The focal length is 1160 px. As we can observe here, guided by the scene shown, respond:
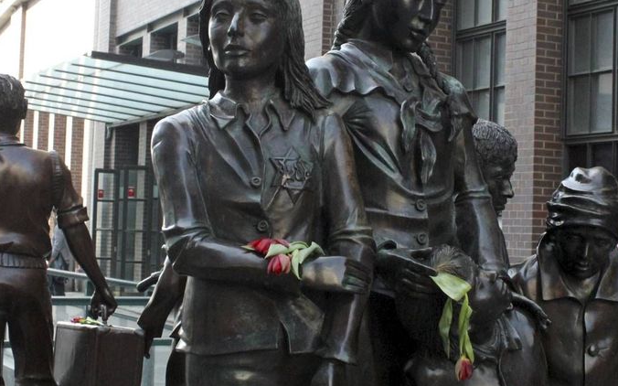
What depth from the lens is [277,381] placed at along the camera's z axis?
3.14 metres

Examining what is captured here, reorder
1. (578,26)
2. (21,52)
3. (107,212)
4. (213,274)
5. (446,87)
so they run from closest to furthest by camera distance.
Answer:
(213,274) → (446,87) → (578,26) → (107,212) → (21,52)

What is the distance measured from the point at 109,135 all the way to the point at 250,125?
80.0ft

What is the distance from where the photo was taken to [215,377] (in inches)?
123

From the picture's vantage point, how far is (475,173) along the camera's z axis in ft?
12.7

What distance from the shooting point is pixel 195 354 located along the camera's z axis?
318 centimetres

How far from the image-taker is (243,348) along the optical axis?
3.09 m

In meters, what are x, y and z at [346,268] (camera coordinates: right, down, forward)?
(0.10, 0.20, 3.04)

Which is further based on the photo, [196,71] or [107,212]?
[107,212]

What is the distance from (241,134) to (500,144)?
1.63 metres

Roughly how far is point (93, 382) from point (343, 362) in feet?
7.38

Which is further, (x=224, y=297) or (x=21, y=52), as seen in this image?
(x=21, y=52)

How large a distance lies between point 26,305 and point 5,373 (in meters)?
1.30

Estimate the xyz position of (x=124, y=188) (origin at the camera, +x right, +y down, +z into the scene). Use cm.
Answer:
(-387, -9, 2446)

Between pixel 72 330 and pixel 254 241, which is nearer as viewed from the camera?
pixel 254 241

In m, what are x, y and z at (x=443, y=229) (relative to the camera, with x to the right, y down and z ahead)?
(0.43, 0.12, 3.70)

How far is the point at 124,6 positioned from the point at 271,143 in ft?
77.9

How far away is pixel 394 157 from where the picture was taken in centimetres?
364

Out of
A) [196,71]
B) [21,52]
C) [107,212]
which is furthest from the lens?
[21,52]

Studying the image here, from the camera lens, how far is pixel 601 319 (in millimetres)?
3834

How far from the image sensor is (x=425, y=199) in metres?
3.64

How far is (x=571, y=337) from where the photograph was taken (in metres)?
3.84

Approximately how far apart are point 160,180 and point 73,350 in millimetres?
2303
